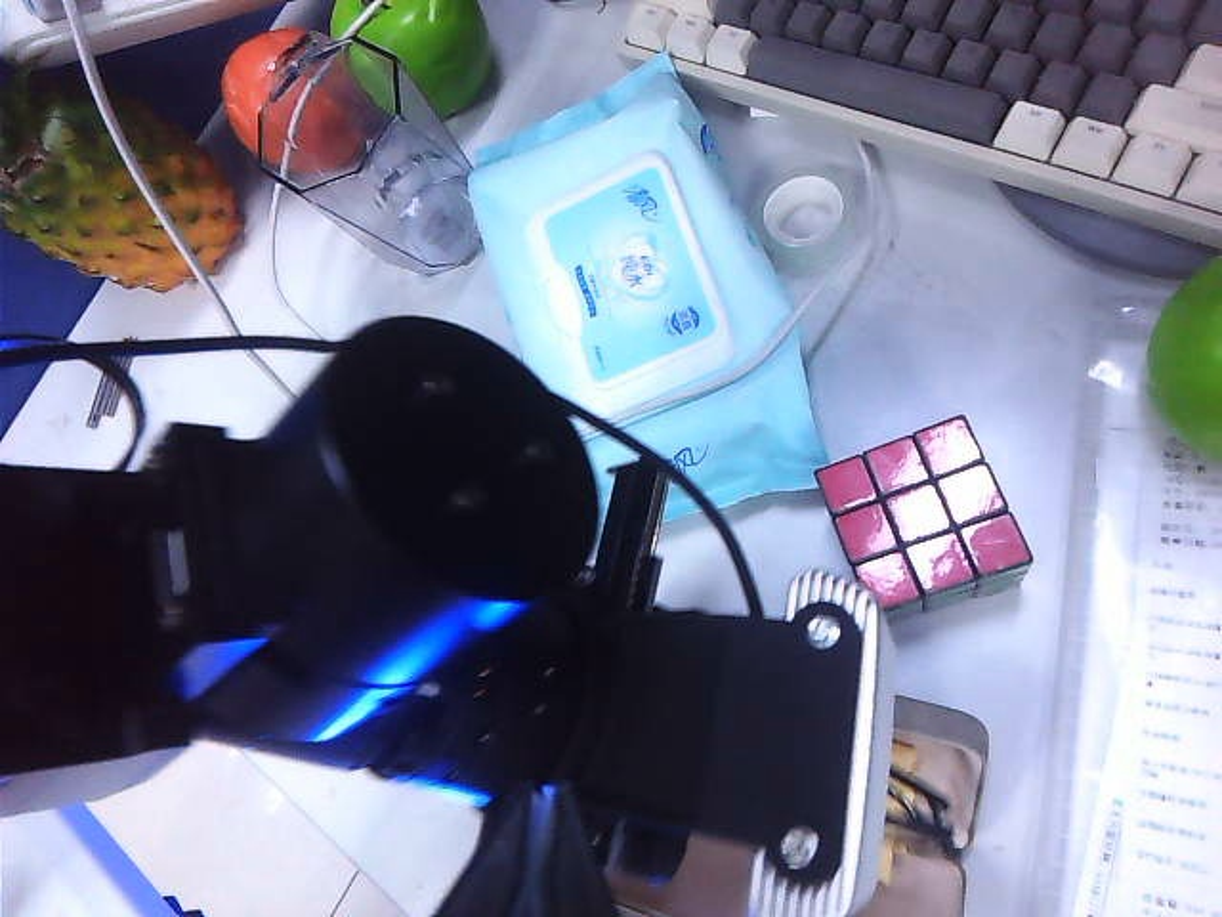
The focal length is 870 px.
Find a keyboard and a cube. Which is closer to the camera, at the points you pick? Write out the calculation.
Keyboard: at (993, 86), depth ≈ 36.1 cm
Cube: at (921, 512), depth ≈ 31.0 cm
Depths: 31.0 < 36.1
Answer: cube
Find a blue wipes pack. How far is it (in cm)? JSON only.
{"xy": [640, 268], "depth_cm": 39.2}
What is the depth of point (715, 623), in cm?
21.3
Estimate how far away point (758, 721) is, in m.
0.197
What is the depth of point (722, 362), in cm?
37.0
